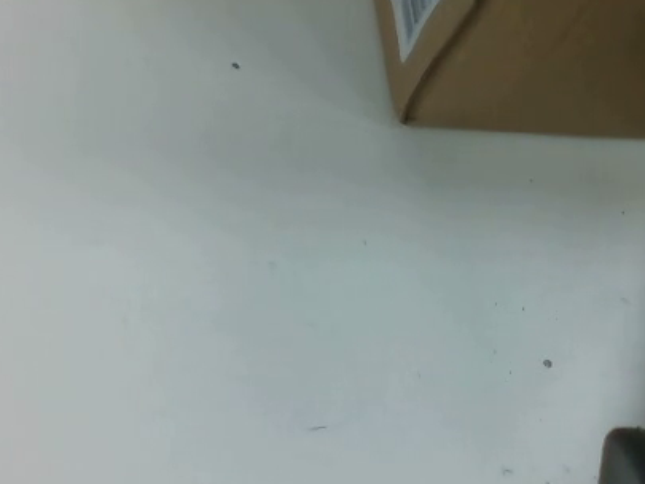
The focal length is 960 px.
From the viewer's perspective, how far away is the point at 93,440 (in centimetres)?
29.6

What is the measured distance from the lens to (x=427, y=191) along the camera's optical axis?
0.375m

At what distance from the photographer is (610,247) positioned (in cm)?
38.8

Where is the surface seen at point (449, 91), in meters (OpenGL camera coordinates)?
(0.047, 0.056, -0.366)

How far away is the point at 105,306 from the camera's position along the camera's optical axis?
31.7 cm

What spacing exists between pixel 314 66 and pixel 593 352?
0.154 m

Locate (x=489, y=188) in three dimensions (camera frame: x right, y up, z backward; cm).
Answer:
(6.6, 2.1, -38.4)

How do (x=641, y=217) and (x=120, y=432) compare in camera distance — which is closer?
(x=120, y=432)

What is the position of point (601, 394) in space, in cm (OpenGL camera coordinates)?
(10.3, -5.6, -35.7)

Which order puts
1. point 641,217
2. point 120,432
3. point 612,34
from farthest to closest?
point 641,217 → point 612,34 → point 120,432

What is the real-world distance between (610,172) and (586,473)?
131 mm

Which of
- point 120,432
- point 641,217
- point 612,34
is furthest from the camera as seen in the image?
point 641,217

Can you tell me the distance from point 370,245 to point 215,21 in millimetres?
108

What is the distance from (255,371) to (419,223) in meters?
0.090

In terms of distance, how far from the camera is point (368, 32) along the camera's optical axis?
40.1cm

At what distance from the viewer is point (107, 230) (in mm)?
329

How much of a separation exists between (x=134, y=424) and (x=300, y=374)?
0.192 ft

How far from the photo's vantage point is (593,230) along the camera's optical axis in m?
0.389

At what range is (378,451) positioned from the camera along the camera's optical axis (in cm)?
32.2

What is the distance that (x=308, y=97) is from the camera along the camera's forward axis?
378mm

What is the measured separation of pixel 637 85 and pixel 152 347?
0.211 metres

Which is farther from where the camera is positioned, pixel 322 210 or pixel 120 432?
pixel 322 210

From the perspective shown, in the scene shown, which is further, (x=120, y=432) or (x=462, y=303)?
(x=462, y=303)
